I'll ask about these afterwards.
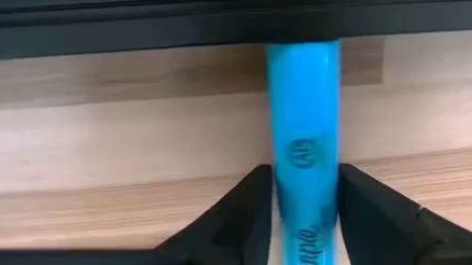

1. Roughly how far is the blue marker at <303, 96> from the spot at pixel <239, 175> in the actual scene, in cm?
3.7 cm or so.
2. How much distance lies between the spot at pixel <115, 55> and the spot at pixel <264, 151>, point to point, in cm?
4.9 cm or so.
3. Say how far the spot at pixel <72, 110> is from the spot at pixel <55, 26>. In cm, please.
Around 3.1 cm, point to point.
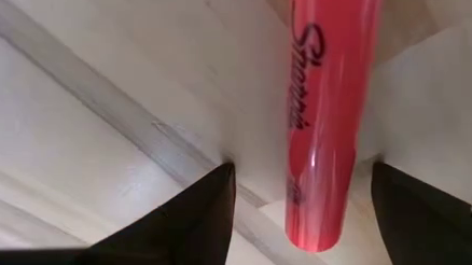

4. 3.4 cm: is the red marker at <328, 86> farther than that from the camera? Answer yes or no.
Yes.
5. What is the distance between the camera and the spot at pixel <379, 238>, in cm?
Close to 12.7 cm.
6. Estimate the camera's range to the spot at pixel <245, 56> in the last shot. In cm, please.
I'd say 8.0 cm.
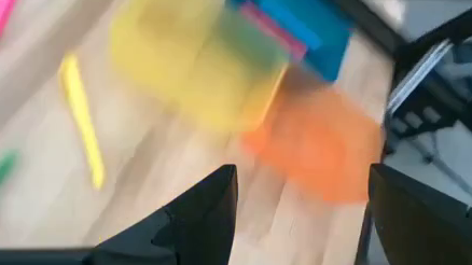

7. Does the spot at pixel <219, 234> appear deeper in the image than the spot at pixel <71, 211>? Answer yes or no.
No.
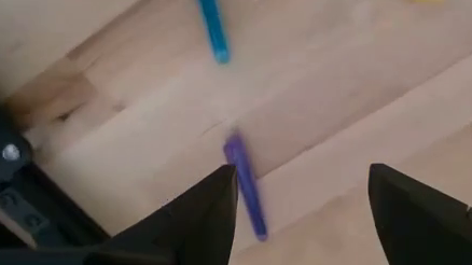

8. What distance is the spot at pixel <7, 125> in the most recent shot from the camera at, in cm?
The camera is 21.7 cm from the spot at pixel <7, 125> in the most recent shot.
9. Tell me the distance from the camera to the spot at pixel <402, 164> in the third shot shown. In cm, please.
About 188.8 cm.
